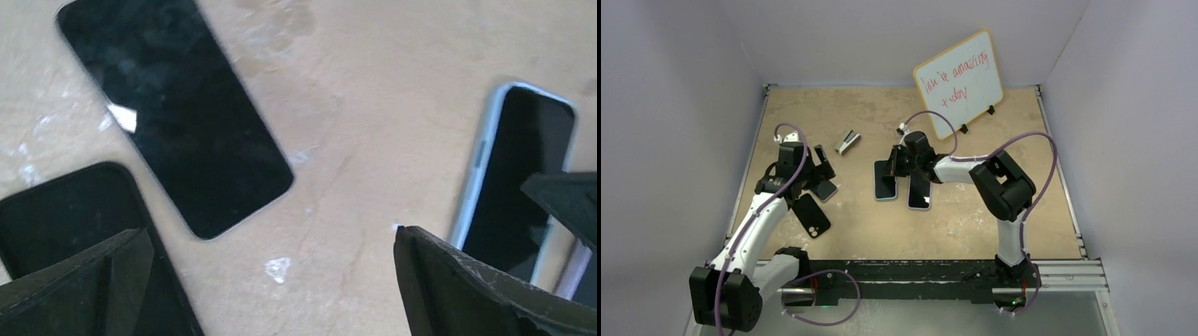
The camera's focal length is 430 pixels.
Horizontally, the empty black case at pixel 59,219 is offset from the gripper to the left.
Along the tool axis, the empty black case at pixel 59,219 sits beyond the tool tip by 1.8 in.
